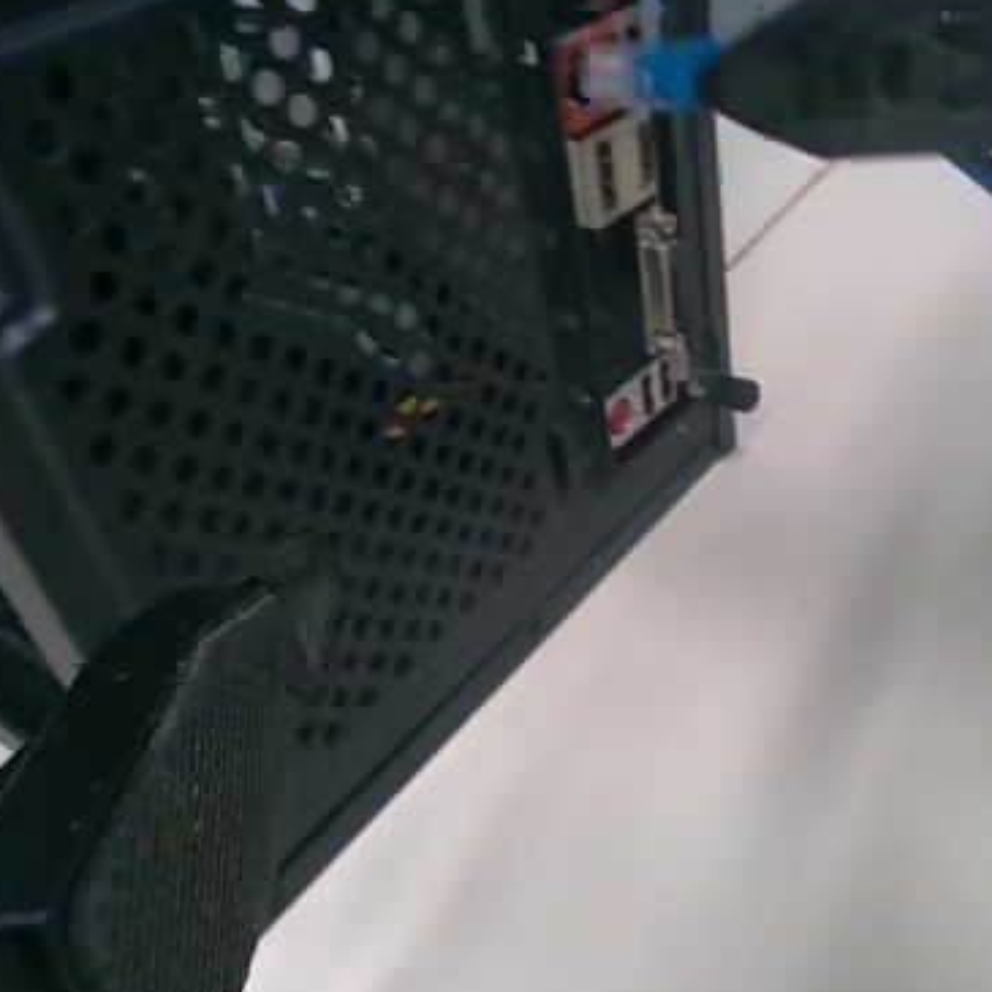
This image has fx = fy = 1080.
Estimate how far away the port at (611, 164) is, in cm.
23.9
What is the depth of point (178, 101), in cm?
14.8
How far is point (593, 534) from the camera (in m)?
0.27
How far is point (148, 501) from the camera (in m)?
0.16
